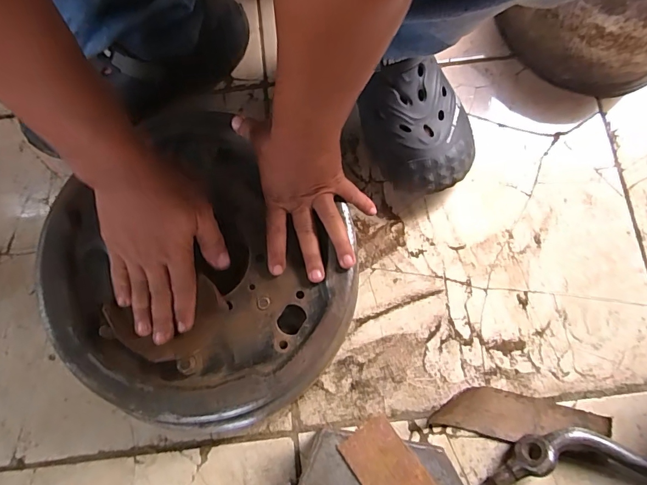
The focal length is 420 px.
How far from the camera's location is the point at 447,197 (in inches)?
18.61

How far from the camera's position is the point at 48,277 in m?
0.406

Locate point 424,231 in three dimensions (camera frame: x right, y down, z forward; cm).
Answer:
(11.5, -1.3, 46.8)

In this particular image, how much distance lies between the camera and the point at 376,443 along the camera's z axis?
1.193 ft

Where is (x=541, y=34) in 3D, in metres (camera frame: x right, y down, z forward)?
(0.249, -0.237, 0.466)

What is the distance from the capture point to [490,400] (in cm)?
41.3

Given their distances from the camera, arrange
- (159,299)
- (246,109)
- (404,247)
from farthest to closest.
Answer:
1. (246,109)
2. (404,247)
3. (159,299)

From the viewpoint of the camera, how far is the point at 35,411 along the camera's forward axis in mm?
445

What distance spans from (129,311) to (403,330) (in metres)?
0.273

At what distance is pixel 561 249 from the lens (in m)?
0.448

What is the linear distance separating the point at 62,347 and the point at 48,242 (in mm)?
101

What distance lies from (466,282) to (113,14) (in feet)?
1.434

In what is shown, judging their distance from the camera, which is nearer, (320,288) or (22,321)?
(320,288)

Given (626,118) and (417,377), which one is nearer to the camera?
(417,377)

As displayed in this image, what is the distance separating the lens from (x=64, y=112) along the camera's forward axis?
0.960 feet

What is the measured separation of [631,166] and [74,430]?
668 millimetres

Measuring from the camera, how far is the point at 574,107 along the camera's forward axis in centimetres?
48.8

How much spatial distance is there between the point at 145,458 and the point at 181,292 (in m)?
0.180

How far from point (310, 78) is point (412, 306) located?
0.281 meters

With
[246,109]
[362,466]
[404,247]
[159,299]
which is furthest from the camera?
[246,109]

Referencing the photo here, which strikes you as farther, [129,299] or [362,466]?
[129,299]

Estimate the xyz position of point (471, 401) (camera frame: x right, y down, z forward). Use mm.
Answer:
(149, 160, 416)

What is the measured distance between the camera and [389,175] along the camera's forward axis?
473mm
